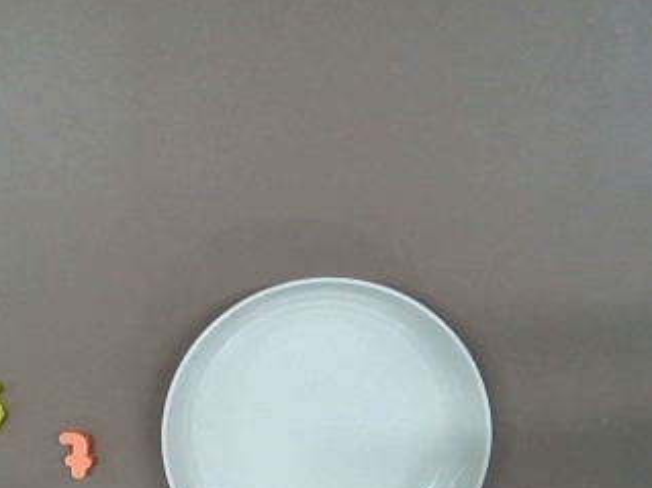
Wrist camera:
What distance separates the point at (606, 474) from the camera?
50 cm
How far back from the lens is the point at (276, 197)?
48 cm
Please estimate how far the empty beige plate located at (328, 431) lies from the point at (95, 154).
22 cm
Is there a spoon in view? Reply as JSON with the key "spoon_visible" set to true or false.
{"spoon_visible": false}
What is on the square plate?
Nothing; the plate is round.
What is the depth value of the empty beige plate located at (328, 431)?
49 cm
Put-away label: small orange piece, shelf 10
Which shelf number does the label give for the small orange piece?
Shelf 10
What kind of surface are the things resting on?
They are on a plain grey-brown surface.
